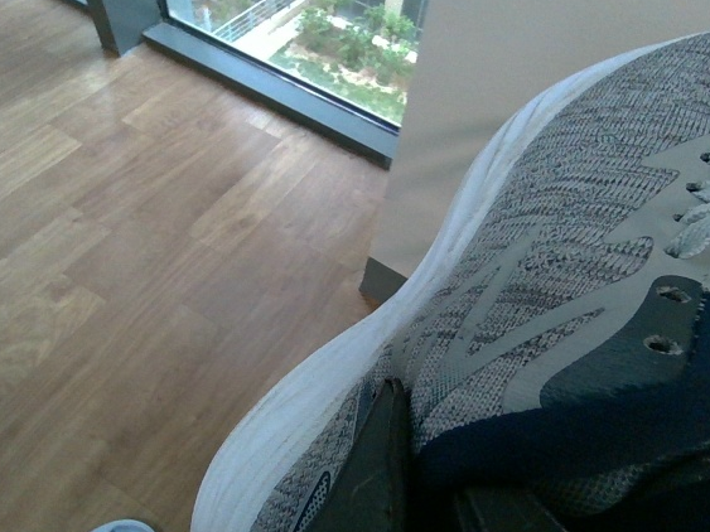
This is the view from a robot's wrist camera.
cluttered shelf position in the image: no cluttered shelf in view
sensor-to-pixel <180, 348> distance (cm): 91.0
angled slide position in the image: not in view
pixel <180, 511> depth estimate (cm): 74.3
